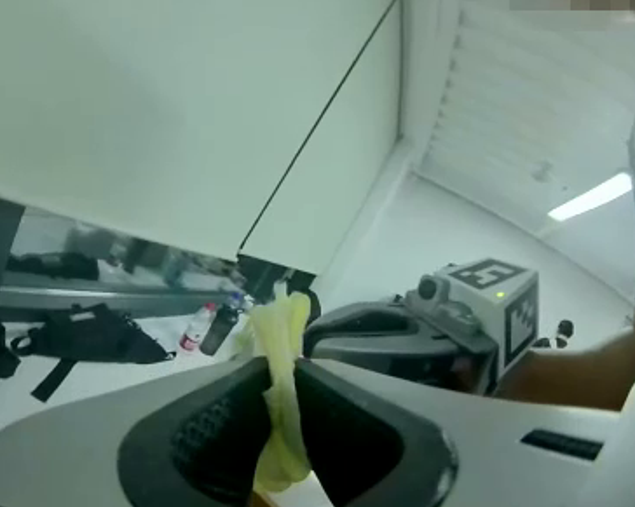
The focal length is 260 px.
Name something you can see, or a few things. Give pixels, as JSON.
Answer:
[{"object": "cloth", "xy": [279, 391]}]

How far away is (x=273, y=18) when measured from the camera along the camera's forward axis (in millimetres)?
574

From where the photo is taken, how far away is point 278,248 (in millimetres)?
1437

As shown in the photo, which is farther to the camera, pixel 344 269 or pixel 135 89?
pixel 344 269

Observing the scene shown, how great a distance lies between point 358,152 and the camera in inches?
72.37

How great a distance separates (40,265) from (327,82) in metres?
1.299

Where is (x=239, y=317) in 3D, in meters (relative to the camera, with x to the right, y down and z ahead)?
(-0.315, 0.271, 1.044)

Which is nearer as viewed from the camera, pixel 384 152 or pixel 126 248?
pixel 126 248

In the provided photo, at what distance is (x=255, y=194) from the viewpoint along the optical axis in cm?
97.7

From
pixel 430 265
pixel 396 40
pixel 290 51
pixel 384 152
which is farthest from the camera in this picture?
pixel 430 265

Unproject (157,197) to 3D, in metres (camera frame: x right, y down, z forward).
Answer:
(-0.400, -0.139, 0.578)

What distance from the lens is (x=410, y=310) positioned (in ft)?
0.752

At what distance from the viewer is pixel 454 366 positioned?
170mm

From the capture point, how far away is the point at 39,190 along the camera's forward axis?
0.310m

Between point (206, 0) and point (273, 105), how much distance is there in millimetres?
407

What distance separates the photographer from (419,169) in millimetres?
3605

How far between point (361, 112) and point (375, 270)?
2.275m

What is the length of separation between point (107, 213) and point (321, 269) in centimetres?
229.7
